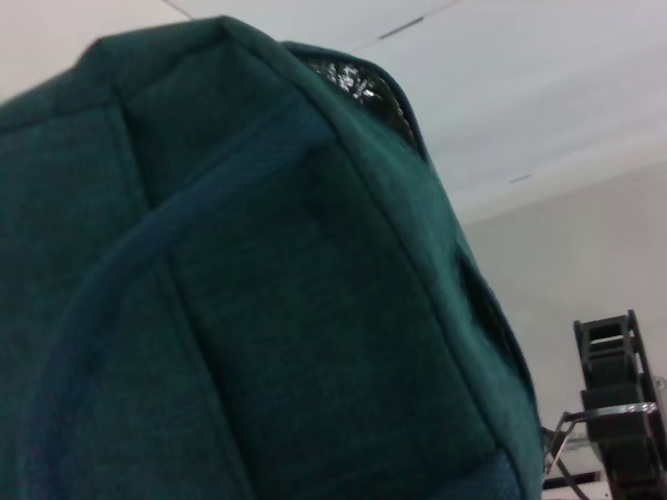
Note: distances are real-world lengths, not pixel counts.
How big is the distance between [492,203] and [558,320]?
0.39 m

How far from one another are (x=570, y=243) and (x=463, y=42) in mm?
1117

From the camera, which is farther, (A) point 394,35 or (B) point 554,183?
(B) point 554,183

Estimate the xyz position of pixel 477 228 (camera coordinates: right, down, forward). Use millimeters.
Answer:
(410, -67, 1729)

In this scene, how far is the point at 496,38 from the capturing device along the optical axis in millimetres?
661

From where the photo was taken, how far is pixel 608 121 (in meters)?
1.05

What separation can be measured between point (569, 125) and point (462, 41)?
454 millimetres

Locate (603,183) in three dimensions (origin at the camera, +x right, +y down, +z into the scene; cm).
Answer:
(69.4, -17.5, 160.5)

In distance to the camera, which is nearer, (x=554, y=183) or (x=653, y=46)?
(x=653, y=46)

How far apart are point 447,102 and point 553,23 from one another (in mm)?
170

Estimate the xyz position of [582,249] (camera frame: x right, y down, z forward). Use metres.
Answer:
(0.650, -0.010, 1.630)

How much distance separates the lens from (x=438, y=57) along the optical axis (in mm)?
674

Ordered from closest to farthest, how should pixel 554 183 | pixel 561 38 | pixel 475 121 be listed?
pixel 561 38 → pixel 475 121 → pixel 554 183

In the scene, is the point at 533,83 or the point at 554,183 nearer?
the point at 533,83

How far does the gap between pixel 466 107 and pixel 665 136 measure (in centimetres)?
65.7

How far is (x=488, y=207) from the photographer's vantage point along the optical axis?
1.56 m

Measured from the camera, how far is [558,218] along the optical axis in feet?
5.41

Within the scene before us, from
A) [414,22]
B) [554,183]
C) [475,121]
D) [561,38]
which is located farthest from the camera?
[554,183]

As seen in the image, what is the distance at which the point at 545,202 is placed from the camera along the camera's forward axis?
5.429ft

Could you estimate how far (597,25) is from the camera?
68.9cm

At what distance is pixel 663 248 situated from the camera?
1558mm

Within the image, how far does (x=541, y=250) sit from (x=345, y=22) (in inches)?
49.07

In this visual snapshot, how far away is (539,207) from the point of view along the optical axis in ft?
5.46
